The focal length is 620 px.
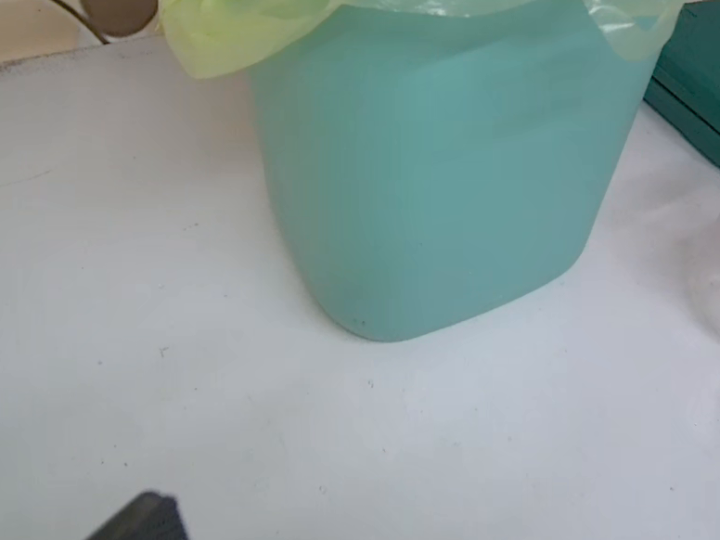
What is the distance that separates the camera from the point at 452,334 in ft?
1.172

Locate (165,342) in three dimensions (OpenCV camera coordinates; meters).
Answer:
(-0.096, 0.032, 0.361)

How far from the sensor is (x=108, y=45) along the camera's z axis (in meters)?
0.556

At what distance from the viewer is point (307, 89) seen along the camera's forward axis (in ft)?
0.808

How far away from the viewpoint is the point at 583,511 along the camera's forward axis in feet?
0.962

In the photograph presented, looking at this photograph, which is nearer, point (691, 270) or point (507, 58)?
point (507, 58)

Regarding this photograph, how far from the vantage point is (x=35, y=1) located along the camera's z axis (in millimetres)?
542

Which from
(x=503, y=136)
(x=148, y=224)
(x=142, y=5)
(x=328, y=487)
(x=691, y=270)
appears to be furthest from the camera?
(x=142, y=5)

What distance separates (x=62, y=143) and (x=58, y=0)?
0.155 meters

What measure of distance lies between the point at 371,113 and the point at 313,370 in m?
0.155

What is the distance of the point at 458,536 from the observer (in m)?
0.291

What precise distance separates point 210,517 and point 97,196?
219 millimetres

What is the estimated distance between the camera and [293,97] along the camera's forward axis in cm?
26.0

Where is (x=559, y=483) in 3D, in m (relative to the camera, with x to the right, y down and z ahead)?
(0.098, 0.095, 0.301)

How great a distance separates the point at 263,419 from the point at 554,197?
0.576 feet

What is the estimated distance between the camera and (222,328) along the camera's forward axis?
36.6 centimetres

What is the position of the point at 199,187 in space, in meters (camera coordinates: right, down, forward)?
(-0.101, -0.054, 0.439)

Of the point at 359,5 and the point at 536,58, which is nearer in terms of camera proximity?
the point at 359,5

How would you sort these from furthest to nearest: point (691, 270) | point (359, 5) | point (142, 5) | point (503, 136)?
point (142, 5)
point (691, 270)
point (503, 136)
point (359, 5)

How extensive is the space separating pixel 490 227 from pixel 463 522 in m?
0.125

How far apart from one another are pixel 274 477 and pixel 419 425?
70 millimetres

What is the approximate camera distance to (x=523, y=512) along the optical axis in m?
0.294
